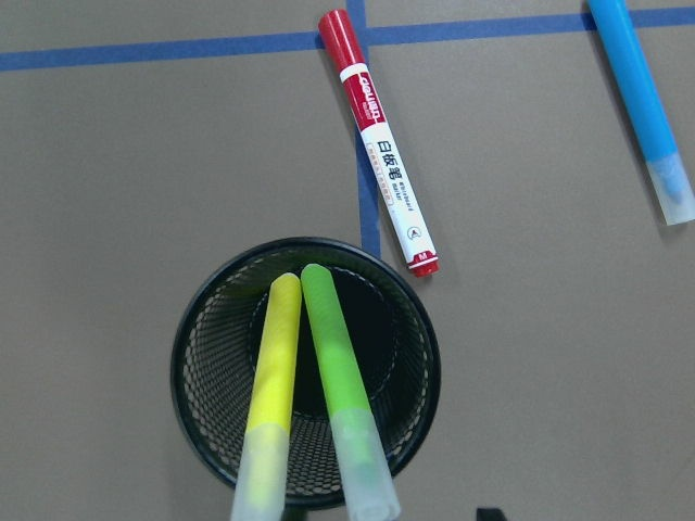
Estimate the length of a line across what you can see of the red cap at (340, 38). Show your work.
True size ~ 1.6 cm
Edge pixels: (324, 45), (354, 34)
Size in the image = sqrt((354 - 324)**2 + (45 - 34)**2) = 32 px
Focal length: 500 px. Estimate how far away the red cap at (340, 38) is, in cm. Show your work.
Distance = focal length * true size / size in the image = 500 * 1.6 / 32 = 25.0 cm
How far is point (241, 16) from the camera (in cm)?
27.2
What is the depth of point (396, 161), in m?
0.254
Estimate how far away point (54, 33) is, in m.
0.272
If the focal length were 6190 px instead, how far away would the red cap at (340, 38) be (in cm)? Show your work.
Distance = focal length * true size / size in the image = 6190 * 1.6 / 32 = 309.5 cm
